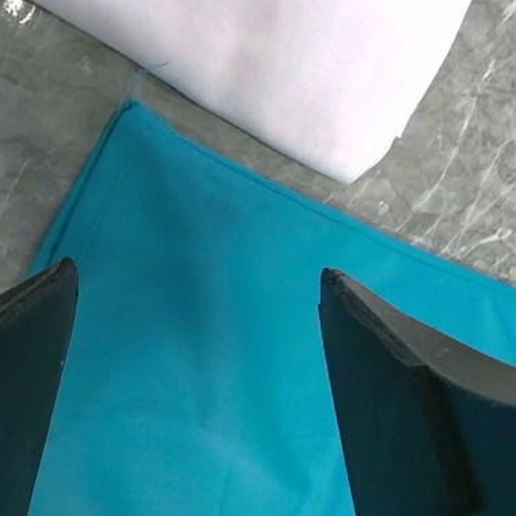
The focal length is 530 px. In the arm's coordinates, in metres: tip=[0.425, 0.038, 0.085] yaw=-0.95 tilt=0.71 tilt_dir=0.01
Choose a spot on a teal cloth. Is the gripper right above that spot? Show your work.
Teal cloth: pixel (194, 428)
Going straight down, the gripper lands at: (124, 207)
Gap right in the picture: about 0.032 m
Gap up in the picture: about -0.122 m
Picture right, in the arm's axes = (cos(yaw), sin(yaw)) = (cos(-0.95), sin(-0.95)) = (0.582, -0.813)
Picture up, in the arm's axes = (-sin(yaw), cos(yaw)) = (0.813, 0.582)
Move = gap right * picture right + gap up * picture up = 0.032 * (0.582, -0.813) + (-0.122) * (0.813, 0.582) = (-0.081, -0.097) m
Target = tip + move = (0.425, 0.038) + (-0.081, -0.097) = (0.344, -0.059) m
Distance to move = sqrt((-0.081)^2 + (-0.097)^2) = 0.126 m
Lined up (within 0.02 m)? 0.126 >= 0.02, so no
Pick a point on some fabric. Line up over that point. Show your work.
Fabric: pixel (299, 8)
Going straight down, the gripper lands at: (124, 207)
Gap right in the picture: about 0.059 m
Gap up in the picture: about 0.075 m
Picture right, in the arm's axes = (cos(yaw), sin(yaw)) = (cos(-0.95), sin(-0.95)) = (0.582, -0.813)
Picture up, in the arm's axes = (-sin(yaw), cos(yaw)) = (0.813, 0.582)
Move = gap right * picture right + gap up * picture up = 0.059 * (0.582, -0.813) + 0.075 * (0.813, 0.582) = (0.095, -0.004) m
Target = tip + move = (0.425, 0.038) + (0.095, -0.004) = (0.520, 0.034) m
Distance to move = sqrt(0.095^2 + (-0.004)^2) = 0.095 m
Lined up before the move (within 0.02 m)? 0.095 >= 0.02, so no
